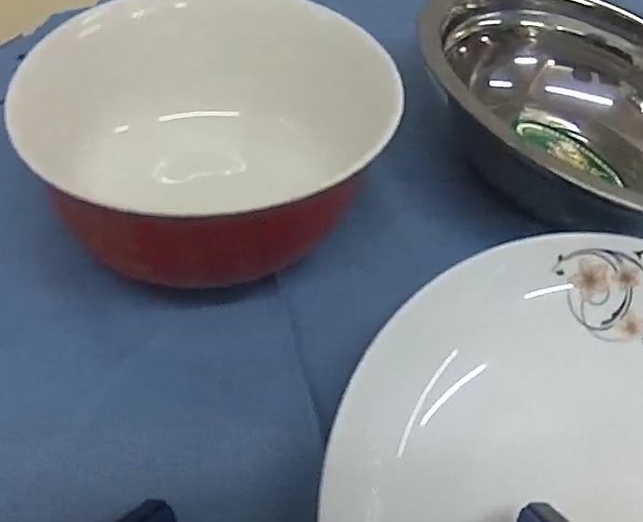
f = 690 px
How far is pixel (x=463, y=227) from pixel (x=150, y=334)?
Options: 20.0 cm | 5.9 cm | 37.1 cm | 10.8 cm
Answer: 10.8 cm
What is the Euclidean distance between pixel (x=513, y=149) and pixel (x=474, y=521)?
Options: 46.9 cm | 10.3 cm | 4.8 cm | 22.0 cm
Answer: 10.3 cm
Find the distance between pixel (x=129, y=414) and the camera.
Options: 9.6 cm | 17.3 cm
Answer: 17.3 cm
how far away is pixel (x=463, y=227) from the camera in this shot
Options: 23.0 cm | 48.2 cm
Answer: 23.0 cm
Looking at this photo, is pixel (x=474, y=521) or pixel (x=621, y=254) farther from where the picture was taken?
Options: pixel (x=474, y=521) | pixel (x=621, y=254)
Answer: pixel (x=621, y=254)
